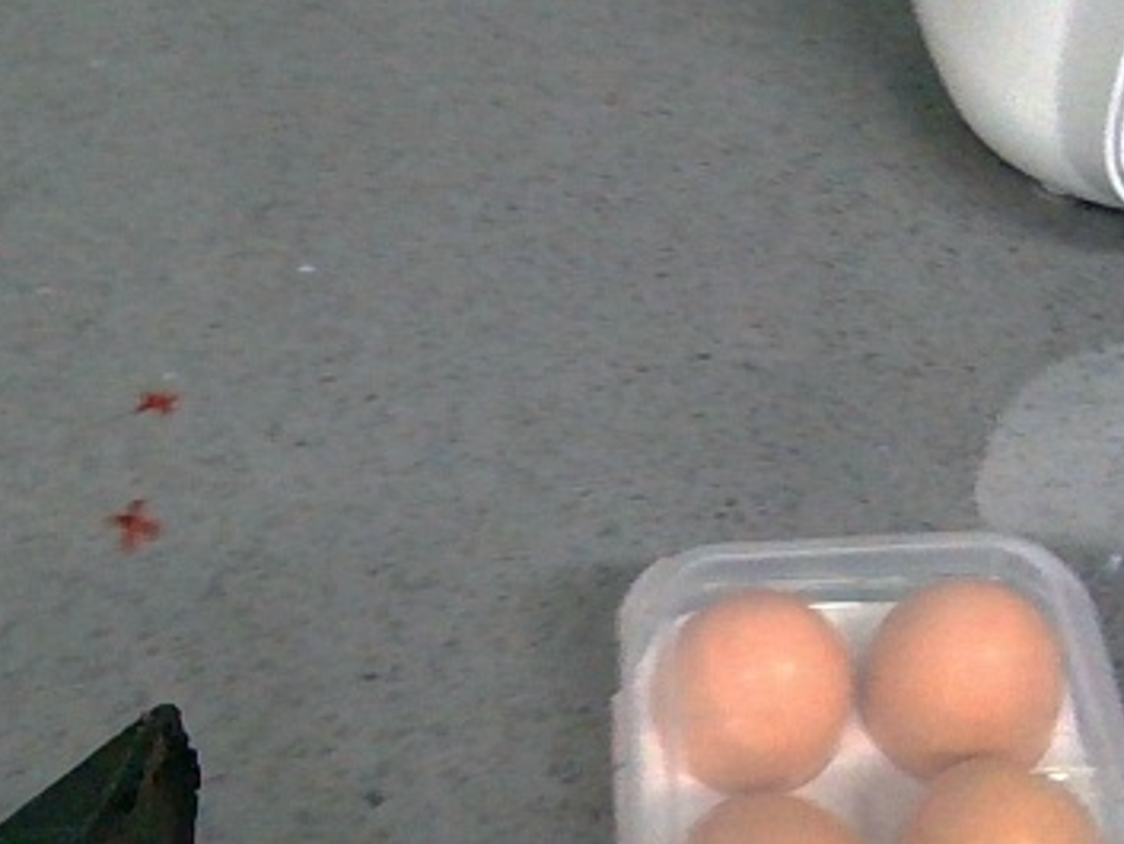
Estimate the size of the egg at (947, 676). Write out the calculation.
Real size: about 3.9 cm
Edges: (864, 685), (1061, 666)
Size in the image = sqrt((1061 - 864)^2 + (685 - 666)^2) = 198 px
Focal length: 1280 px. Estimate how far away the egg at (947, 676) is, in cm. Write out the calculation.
Depth = focal length * real size / size in the image = 1280 * 3.9 / 198 = 25.2 cm
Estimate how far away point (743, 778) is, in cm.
24.5
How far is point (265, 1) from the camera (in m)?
0.526
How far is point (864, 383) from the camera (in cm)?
38.0
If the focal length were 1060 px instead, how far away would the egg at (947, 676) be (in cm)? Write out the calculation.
Depth = focal length * real size / size in the image = 1060 * 3.9 / 198 = 20.9 cm
